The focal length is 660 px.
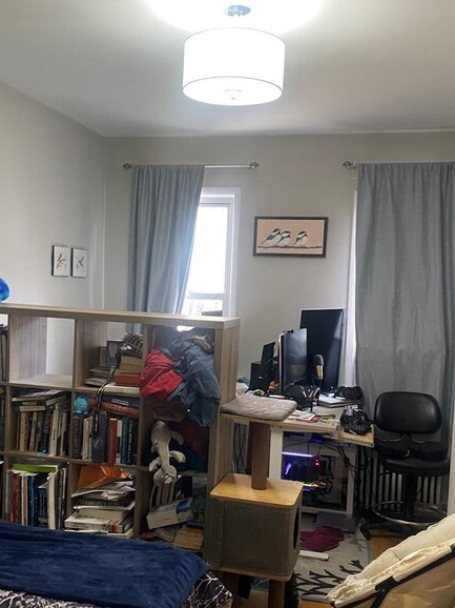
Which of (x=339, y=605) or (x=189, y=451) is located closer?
(x=339, y=605)

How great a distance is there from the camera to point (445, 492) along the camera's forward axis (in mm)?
4759

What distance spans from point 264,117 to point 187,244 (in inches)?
44.7

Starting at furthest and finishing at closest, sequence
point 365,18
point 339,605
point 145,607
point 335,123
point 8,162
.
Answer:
point 335,123 → point 8,162 → point 365,18 → point 339,605 → point 145,607

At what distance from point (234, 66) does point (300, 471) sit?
2817 millimetres

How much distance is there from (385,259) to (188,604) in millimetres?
3297

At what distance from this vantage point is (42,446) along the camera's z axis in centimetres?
327

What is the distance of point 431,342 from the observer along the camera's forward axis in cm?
471

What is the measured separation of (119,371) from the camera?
3.24 metres

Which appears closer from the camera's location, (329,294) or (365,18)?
(365,18)

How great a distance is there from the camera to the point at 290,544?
2850 mm

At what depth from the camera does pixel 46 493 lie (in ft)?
10.5

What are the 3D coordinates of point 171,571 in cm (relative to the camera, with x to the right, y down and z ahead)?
(-18, 84, 203)

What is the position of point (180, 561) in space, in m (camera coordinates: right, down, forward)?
(-0.15, 0.84, 2.11)

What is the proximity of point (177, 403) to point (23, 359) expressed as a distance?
0.92 meters

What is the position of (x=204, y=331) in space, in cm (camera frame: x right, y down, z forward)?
(-11, 13, 315)

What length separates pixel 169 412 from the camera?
308cm

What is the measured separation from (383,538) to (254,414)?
1.85 m

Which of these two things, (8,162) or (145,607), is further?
(8,162)

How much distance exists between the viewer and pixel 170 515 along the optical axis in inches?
121

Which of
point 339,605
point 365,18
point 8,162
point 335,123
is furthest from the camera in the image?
point 335,123

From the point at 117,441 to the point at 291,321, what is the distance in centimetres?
226

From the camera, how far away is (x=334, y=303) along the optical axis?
5.00 metres
